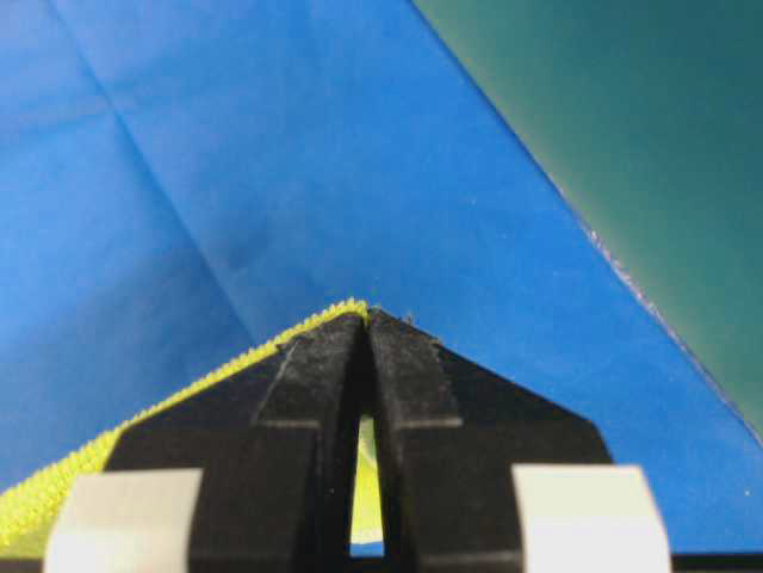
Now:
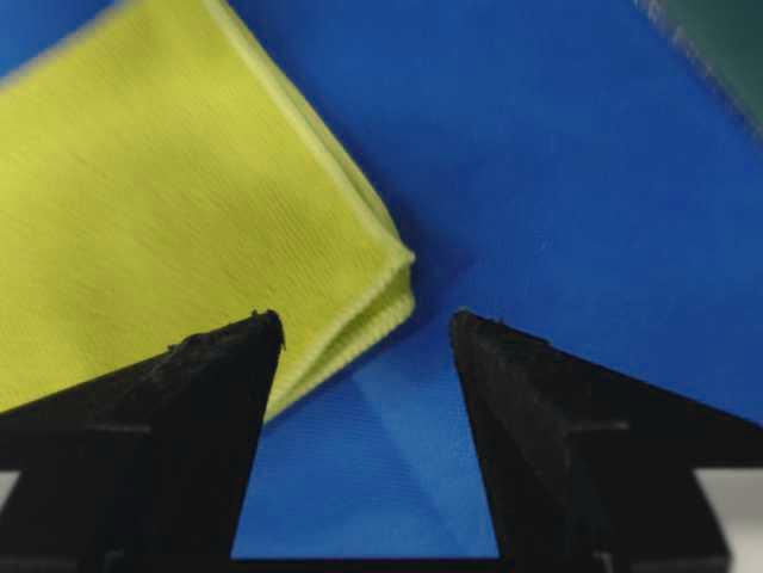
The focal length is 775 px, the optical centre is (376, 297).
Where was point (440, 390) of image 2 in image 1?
out of view
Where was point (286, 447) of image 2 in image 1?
out of view
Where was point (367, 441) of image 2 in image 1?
out of view
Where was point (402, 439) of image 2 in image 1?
out of view
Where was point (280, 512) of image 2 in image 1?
out of view
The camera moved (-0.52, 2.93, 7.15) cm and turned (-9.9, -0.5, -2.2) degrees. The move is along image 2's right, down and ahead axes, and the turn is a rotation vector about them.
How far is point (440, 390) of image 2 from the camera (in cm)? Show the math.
In image 1: out of view, so can't triangulate
Estimated depth ≈ 25.1 cm
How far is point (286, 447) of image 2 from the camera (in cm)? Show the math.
In image 1: out of view, so can't triangulate
Estimated depth ≈ 24.7 cm
